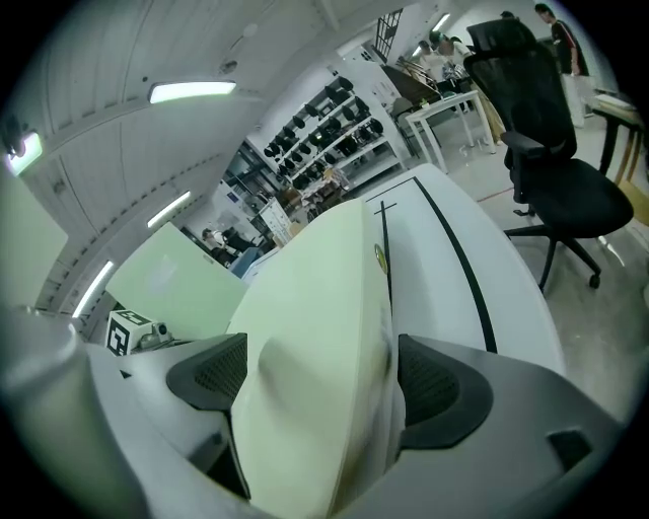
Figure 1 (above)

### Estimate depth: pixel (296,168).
~2.71m.

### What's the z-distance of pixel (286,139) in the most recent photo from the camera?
~2.35m.

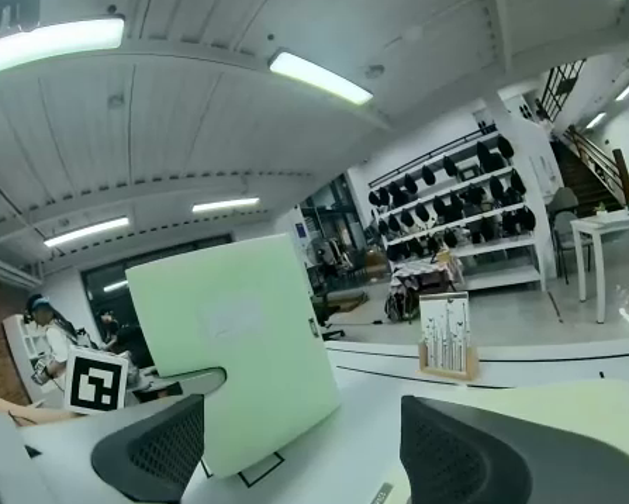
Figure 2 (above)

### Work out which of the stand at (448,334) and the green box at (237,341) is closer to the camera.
The green box.

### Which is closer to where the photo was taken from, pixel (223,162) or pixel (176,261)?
Pixel (176,261).

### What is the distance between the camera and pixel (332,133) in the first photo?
~2.15m.

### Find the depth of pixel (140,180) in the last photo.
~2.35m.

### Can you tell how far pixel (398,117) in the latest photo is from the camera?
~3.22m.

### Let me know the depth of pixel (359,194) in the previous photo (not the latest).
~2.67m.

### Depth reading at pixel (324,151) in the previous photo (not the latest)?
~2.35m.

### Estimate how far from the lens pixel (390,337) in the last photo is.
~2.21m.

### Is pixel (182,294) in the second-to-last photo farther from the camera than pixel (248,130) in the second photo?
No.

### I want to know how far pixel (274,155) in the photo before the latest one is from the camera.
~2.57m.

